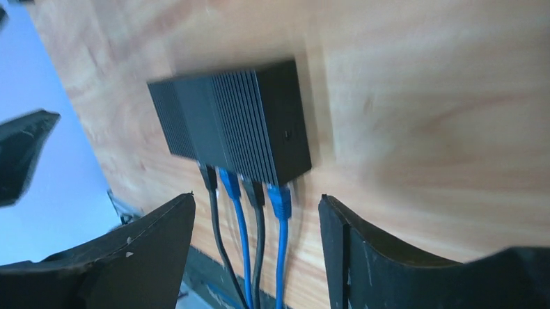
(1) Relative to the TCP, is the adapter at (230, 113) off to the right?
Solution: No
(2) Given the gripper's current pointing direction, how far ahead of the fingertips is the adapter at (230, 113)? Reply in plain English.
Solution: The approach-axis offset between the TCP and the adapter at (230, 113) is 5.3 centimeters.
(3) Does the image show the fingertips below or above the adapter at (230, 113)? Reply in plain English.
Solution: In the image, the fingertips are below the adapter at (230, 113).
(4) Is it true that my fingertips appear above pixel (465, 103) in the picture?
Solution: No.
